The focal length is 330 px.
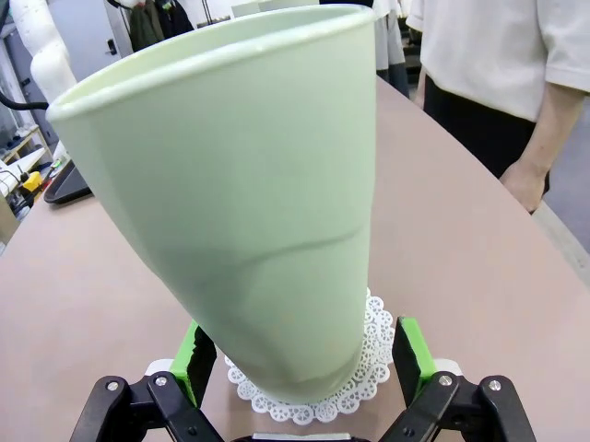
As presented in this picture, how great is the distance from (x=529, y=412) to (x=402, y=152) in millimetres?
252

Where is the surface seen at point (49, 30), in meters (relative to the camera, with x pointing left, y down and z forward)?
(0.685, -0.551, 0.614)

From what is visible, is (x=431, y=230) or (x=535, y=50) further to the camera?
(x=535, y=50)

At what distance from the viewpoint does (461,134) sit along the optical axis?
0.543 m

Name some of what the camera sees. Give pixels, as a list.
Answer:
- cup [249, 203]

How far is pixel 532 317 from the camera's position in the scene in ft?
0.508

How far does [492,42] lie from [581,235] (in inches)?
52.50

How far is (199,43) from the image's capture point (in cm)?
10.6

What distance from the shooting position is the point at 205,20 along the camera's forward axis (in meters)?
3.381

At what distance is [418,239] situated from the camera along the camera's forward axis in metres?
0.220

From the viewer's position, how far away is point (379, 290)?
196mm

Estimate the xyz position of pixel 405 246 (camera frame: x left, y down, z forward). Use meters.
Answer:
(-0.073, 0.011, 0.218)

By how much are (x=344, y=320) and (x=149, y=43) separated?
13.835 feet

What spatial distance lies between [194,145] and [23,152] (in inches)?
149.78

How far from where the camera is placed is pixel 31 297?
0.252 metres

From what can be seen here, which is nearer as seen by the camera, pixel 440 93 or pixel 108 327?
pixel 108 327

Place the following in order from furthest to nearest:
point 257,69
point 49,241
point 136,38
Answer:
point 136,38, point 49,241, point 257,69

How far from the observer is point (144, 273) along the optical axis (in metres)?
0.248
